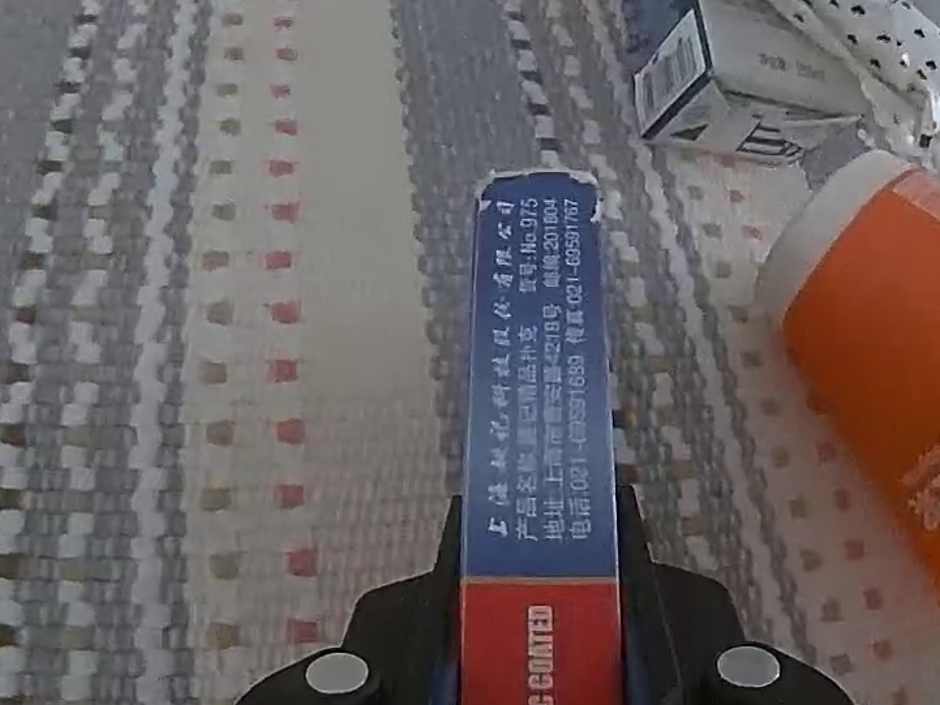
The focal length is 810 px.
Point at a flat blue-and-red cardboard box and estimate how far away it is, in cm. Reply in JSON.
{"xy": [541, 476], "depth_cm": 9.6}
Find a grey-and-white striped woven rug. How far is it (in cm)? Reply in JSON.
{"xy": [235, 137], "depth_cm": 16.5}
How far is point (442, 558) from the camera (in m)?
0.099
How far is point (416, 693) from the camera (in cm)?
7.8
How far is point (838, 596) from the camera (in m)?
0.160
